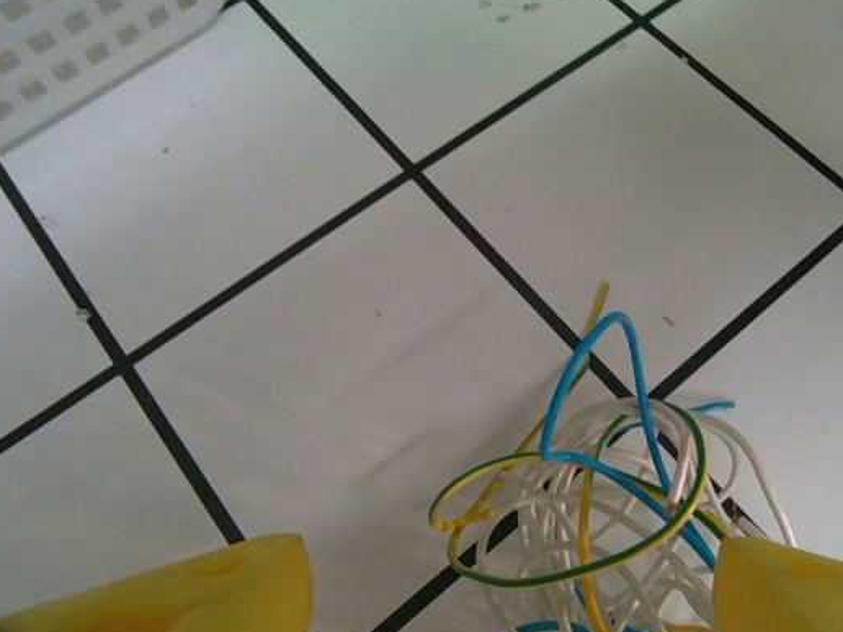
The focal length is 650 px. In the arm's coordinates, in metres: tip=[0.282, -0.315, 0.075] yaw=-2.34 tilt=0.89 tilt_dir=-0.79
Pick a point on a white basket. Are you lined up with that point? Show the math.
White basket: at (77, 10)
Where the gripper would land, going straight down: (503, 588)
Gap right in the picture ≈ -0.116 m
Gap up in the picture ≈ 0.146 m
Picture right, in the arm's axes = (cos(yaw), sin(yaw)) = (cos(-2.34), sin(-2.34)) = (-0.696, -0.718)
Picture up, in the arm's axes = (-sin(yaw), cos(yaw)) = (0.718, -0.696)
Move = gap right × picture right + gap up × picture up = -0.116 × (-0.696, -0.718) + 0.146 × (0.718, -0.696) = (0.186, -0.018) m
Goal = tip + move = (0.282, -0.315) + (0.186, -0.018) = (0.468, -0.333) m
Length of the move = √(0.186² + (-0.018)²) = 0.187 m
Lined up (within 0.02 m)? 0.187 ≥ 0.02, so no
